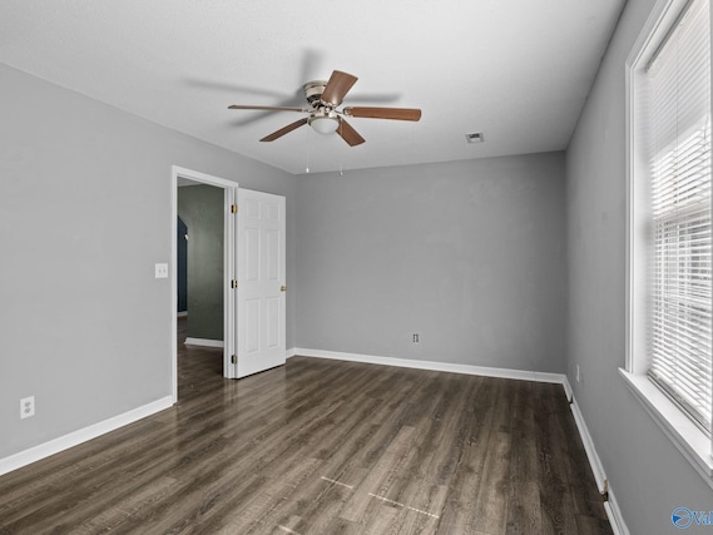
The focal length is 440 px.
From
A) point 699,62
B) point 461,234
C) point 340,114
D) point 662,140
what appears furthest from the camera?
point 461,234

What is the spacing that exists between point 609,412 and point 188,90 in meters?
3.30

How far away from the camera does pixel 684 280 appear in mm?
1625

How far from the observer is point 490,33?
2.38 m

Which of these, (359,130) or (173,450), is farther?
(359,130)

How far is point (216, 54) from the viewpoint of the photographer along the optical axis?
8.43 ft

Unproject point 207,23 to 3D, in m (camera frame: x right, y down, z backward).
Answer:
(-0.77, -1.25, -2.26)

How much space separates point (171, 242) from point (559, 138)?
3.70 m

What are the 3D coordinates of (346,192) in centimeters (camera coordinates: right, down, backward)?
(-13, -96, -566)

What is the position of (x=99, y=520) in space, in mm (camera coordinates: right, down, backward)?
(-1311, 1290, -2234)

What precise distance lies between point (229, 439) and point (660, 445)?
8.65 ft

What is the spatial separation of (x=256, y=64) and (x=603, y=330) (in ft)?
8.50

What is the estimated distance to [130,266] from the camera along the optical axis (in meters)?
3.53

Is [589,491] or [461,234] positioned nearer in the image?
[589,491]

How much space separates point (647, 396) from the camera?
1.73 metres

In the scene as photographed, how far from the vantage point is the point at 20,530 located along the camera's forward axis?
215cm

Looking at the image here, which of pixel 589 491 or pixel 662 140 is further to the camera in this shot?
pixel 589 491

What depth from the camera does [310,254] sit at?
5.91m

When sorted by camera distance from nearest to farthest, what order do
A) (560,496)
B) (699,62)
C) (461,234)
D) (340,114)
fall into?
(699,62)
(560,496)
(340,114)
(461,234)

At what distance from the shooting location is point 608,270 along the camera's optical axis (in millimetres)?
2462

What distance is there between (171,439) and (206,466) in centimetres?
58

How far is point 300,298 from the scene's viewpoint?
5973 millimetres

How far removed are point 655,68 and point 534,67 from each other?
0.97 metres
